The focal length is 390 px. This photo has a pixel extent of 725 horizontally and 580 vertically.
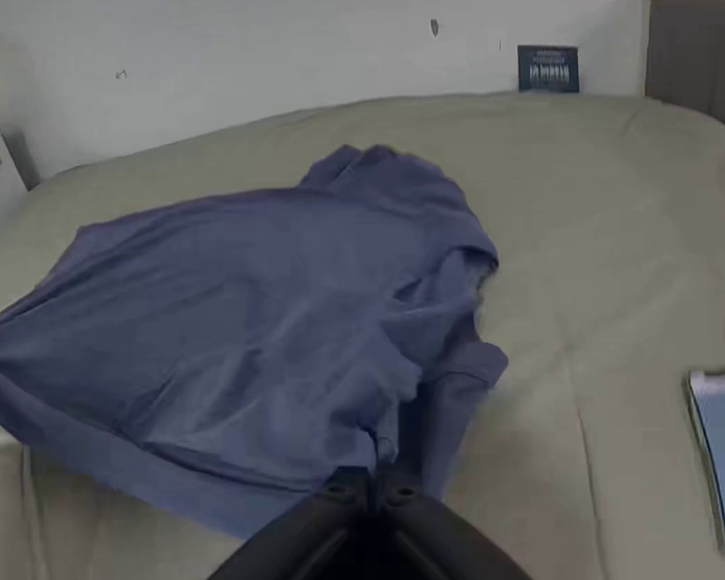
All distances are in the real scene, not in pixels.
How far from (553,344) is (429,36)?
0.94 m

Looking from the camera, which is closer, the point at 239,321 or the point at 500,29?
the point at 239,321

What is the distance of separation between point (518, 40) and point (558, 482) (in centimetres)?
107.0

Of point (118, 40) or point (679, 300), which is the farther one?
point (118, 40)

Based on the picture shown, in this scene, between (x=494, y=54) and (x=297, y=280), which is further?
(x=494, y=54)

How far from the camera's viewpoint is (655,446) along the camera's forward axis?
19.2 cm

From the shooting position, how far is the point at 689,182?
388 millimetres

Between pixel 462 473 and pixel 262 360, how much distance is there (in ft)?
0.45

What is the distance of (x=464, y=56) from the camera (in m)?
0.91

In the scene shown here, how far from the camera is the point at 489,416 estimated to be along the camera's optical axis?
24.0 centimetres

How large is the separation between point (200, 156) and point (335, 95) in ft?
1.40

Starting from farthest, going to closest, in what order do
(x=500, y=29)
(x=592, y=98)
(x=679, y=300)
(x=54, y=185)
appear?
1. (x=54, y=185)
2. (x=500, y=29)
3. (x=592, y=98)
4. (x=679, y=300)

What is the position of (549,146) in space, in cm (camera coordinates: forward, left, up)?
(53.6, -28.8, 22.5)

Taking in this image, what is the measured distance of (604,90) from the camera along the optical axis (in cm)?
89.2

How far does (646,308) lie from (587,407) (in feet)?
0.39

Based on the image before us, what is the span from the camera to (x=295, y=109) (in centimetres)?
105.7

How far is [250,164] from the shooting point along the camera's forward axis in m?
0.69

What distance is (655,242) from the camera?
326 mm

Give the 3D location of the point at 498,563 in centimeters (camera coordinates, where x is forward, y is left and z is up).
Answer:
(5.9, -2.5, -5.1)

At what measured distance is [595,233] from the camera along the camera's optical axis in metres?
0.35

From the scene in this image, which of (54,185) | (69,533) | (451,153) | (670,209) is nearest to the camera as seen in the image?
(69,533)

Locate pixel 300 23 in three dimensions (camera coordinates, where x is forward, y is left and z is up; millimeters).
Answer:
(895, 173, 721)

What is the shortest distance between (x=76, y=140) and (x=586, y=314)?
5.366ft
